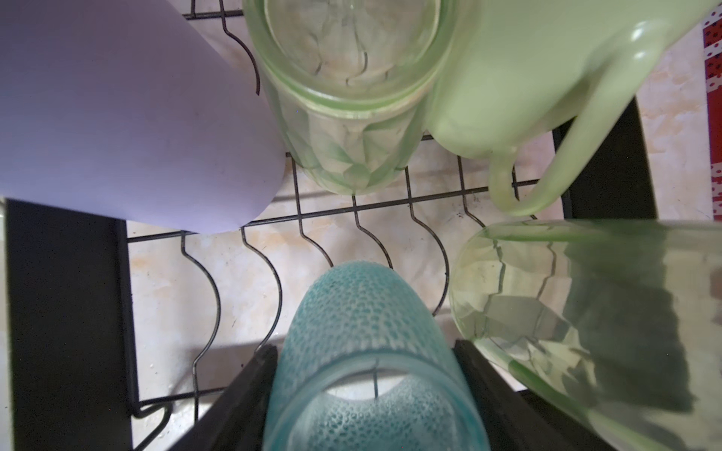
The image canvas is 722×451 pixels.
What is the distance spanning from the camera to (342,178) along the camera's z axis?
12.6 centimetres

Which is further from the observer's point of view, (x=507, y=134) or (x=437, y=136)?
(x=437, y=136)

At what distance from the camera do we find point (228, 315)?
173 mm

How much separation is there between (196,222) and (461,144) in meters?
0.15

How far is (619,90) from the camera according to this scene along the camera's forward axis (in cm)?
8.0

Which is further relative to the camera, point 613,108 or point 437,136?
point 437,136

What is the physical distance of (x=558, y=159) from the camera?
10.1cm

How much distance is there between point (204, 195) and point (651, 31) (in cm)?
15.7

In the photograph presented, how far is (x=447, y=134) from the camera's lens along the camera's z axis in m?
0.15

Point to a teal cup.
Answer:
(363, 343)

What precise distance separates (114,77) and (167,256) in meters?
0.15

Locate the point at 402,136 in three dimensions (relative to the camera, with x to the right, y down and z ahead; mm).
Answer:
(15, -31, 99)

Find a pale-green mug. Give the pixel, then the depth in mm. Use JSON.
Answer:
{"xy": [528, 70], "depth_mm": 90}

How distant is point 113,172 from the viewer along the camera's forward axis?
7.0cm

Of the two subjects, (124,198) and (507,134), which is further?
(507,134)

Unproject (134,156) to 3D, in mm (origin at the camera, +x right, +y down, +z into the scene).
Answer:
(-64, -17, 70)

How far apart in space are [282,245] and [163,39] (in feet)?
0.41

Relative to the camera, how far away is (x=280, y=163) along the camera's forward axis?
0.15m

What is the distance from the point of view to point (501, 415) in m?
0.07
